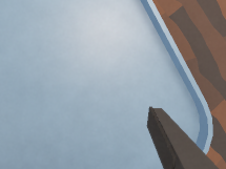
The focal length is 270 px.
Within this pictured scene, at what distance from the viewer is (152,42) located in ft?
0.953

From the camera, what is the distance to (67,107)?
28.0 centimetres

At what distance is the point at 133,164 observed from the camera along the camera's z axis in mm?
301

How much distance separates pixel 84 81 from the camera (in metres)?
0.280

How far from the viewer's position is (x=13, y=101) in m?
0.267

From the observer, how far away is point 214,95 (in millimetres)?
315

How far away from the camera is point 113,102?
11.39 inches
